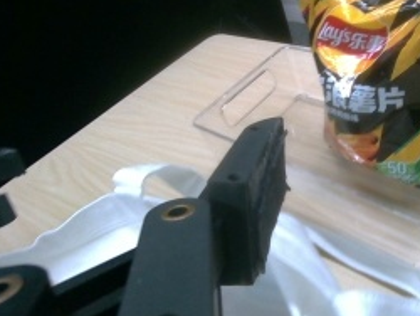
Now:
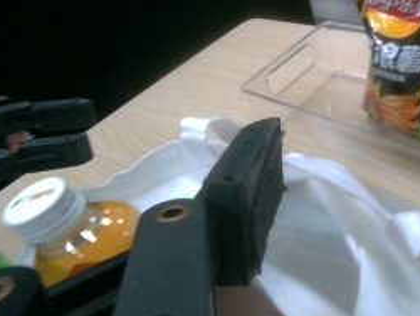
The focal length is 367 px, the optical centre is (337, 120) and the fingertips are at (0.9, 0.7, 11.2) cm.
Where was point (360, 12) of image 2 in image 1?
[311, 46]
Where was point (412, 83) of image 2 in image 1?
[366, 122]
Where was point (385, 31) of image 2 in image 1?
[336, 68]
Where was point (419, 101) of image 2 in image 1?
[375, 140]
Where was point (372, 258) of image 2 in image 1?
out of view
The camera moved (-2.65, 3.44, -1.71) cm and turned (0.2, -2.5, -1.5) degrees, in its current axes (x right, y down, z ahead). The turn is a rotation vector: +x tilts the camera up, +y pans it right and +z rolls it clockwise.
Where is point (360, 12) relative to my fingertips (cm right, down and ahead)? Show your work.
In image 1: (311, 46)
Lens distortion: small
Corrected for the turn = (311, 46) rotated by (-0.2, 2.5, 1.5) degrees = (329, 47)
Shift in y = 47 - 12 = 35 px
Pixels from centre = 47 - 120 = -73 px
Depth = (focal length * move down - pixels from centre * move ahead) / shift = (367 * 3.44 - (-73) * (-1.71)) / 35 = (1262.48 - 124.83) / 35 = 1137.65 / 35 = 32.5 cm
Right of the camera = (x - centre x) * depth / focal length = (360 - 337) * 32.5 / 367 = 2.0 cm
Down from the camera = (y - centre y) * depth / focal length = (12 - 120) * 32.5 / 367 = -9.6 cm
From the fingertips = (right, down, depth) - fingertips = (2.0, -9.6, 32.5) - (0.9, 0.7, 11.2) = (1.1, -10.3, 21.3) cm
Is that point where the fingertips would close? no
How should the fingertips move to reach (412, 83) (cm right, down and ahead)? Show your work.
In image 1: (366, 122)
Lens distortion: small
Corrected for the turn = (366, 122) rotated by (-0.2, 2.5, 1.5) degrees = (382, 124)
Shift in y = 124 - 83 = 41 px
Pixels from centre = 124 - 120 = 4 px
Depth = (focal length * move down - pixels from centre * move ahead) / shift = (367 * 3.44 - 4 * (-1.71)) / 41 = (1262.48 - (-6.84)) / 41 = 1269.32 / 41 = 31.0 cm
Right of the camera = (x - centre x) * depth / focal length = (412 - 337) * 31.0 / 367 = 6.3 cm
Down from the camera = (y - centre y) * depth / focal length = (83 - 120) * 31.0 / 367 = -3.1 cm
From the fingertips = (right, down, depth) - fingertips = (6.3, -3.1, 31.0) - (0.9, 0.7, 11.2) = (5.4, -3.8, 19.8) cm
Is that point where the fingertips would close? no
